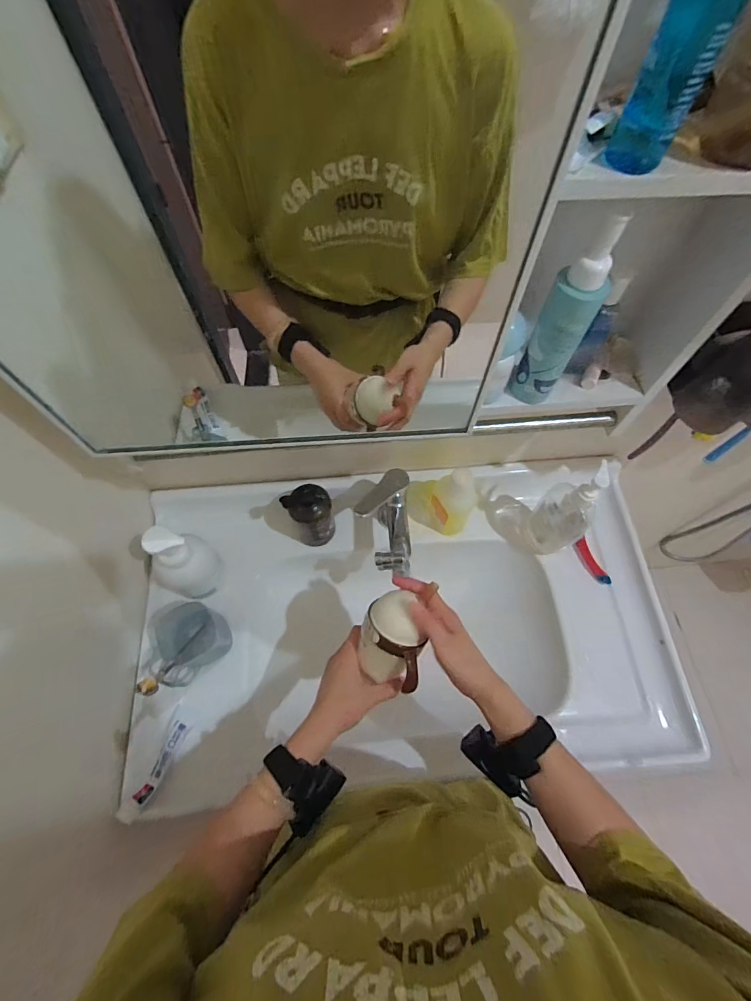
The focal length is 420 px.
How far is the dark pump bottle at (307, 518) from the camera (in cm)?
65.6
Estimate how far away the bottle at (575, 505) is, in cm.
62.2
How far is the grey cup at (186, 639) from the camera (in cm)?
60.8
